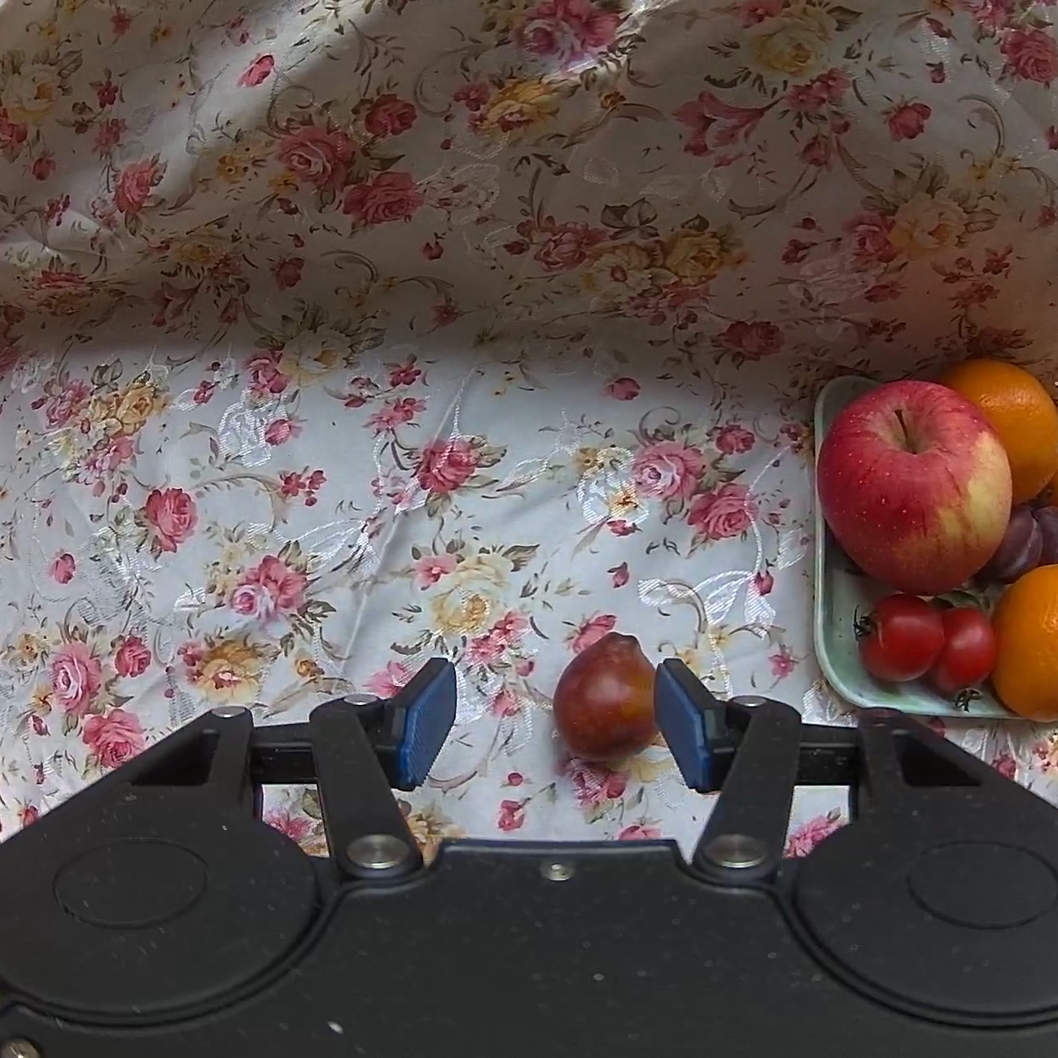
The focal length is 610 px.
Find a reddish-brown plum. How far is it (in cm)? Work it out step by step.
Position in the image: (605, 697)
Edges: (602, 637), (606, 764)
Size in the image = sqrt((606 - 602)^2 + (764 - 637)^2) = 127 px
Actual size ≈ 4.0 cm
Distance = focal length * actual size / size in the image = 610 * 4.0 / 127 = 19.2 cm
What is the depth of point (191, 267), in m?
0.215
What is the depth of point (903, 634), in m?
0.192
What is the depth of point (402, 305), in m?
0.232
